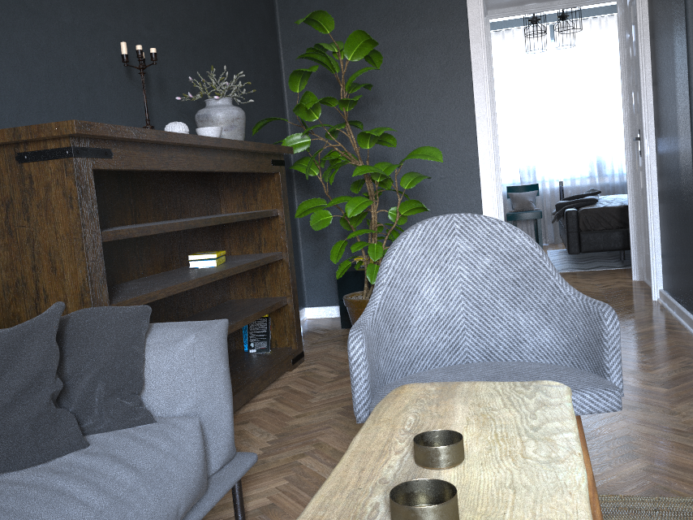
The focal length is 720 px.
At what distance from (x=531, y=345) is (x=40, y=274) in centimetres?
145

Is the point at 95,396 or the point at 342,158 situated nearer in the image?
the point at 95,396

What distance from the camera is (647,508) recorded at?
1.87 meters

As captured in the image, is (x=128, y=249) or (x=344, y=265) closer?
(x=128, y=249)

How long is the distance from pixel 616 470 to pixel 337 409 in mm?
1220

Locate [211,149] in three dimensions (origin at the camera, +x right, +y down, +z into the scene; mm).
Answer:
(-561, -457, 3002)

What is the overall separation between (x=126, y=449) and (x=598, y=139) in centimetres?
848

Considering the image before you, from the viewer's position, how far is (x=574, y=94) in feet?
29.4

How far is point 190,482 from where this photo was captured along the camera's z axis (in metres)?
1.54

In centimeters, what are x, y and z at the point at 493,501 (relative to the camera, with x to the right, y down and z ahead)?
(16, 26, 78)

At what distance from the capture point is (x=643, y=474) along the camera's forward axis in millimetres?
2088

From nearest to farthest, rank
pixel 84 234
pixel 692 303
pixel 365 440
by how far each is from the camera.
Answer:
pixel 365 440
pixel 84 234
pixel 692 303

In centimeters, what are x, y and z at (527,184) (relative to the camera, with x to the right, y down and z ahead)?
(233, -97, 920)

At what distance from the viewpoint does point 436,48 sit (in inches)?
194

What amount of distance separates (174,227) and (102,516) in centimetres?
155

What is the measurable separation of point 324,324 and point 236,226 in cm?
134

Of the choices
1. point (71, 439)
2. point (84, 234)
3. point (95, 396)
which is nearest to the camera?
point (71, 439)

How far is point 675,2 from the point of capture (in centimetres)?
372

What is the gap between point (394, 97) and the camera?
505 cm

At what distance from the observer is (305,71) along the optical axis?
159 inches

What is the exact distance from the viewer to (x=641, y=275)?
5611 mm

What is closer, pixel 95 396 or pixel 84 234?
pixel 95 396

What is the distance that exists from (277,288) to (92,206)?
1.82 metres
